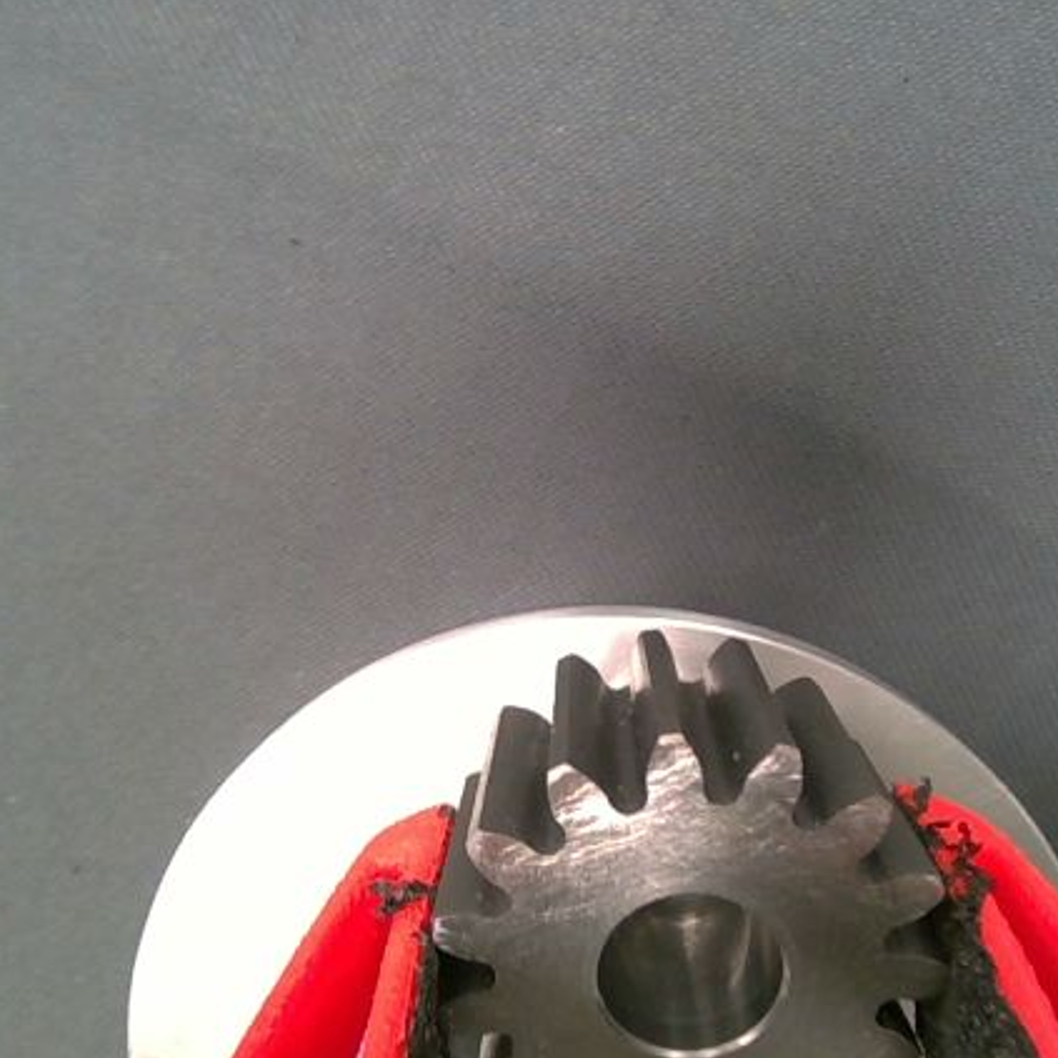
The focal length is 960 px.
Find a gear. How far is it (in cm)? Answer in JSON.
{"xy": [689, 884], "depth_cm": 7.3}
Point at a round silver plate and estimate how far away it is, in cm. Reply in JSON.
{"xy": [388, 746], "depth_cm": 12.6}
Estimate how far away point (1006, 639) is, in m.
0.13
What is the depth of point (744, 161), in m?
0.12
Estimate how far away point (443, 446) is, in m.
0.12
